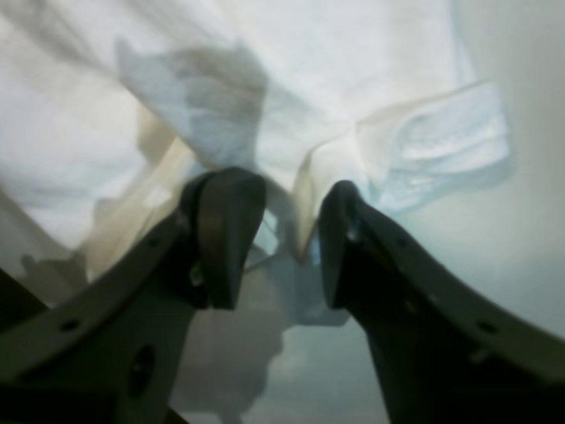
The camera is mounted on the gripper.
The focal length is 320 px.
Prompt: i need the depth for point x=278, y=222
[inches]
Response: Measured from the camera, point x=278, y=222 is 4.7 inches away.

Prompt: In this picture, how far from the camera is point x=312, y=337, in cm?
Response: In camera coordinates, point x=312, y=337 has a depth of 15.5 centimetres.

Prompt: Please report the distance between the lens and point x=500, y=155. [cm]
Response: The distance from the camera to point x=500, y=155 is 11.3 centimetres.

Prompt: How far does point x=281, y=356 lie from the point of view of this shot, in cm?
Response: Point x=281, y=356 sits 16.1 centimetres from the camera.

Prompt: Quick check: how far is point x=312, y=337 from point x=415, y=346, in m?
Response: Point x=312, y=337 and point x=415, y=346 sit about 0.096 metres from each other.

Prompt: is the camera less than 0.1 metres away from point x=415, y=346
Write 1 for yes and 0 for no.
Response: 1

